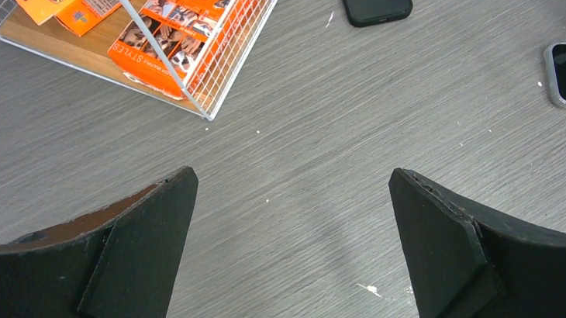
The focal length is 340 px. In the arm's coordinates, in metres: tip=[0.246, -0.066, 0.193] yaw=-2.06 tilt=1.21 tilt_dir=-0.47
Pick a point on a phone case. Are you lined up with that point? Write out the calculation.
Phone case: pixel (561, 102)
Going straight down, the gripper lands at: (311, 215)
Offset right in the picture ≈ 0.260 m
Offset up in the picture ≈ 0.110 m
Picture right, in the arm's axes = (cos(yaw), sin(yaw)) = (cos(-2.06), sin(-2.06)) = (-0.470, -0.883)
Picture up, in the arm's axes = (-sin(yaw), cos(yaw)) = (0.883, -0.470)
Move = offset right * picture right + offset up * picture up = 0.260 * (-0.470, -0.883) + 0.110 * (0.883, -0.470) = (-0.025, -0.281) m
Target = tip + move = (0.246, -0.066) + (-0.025, -0.281) = (0.221, -0.347) m
Distance to move = sqrt((-0.025)^2 + (-0.281)^2) = 0.282 m
Lined up (within 0.02 m)? 0.282 >= 0.02, so no
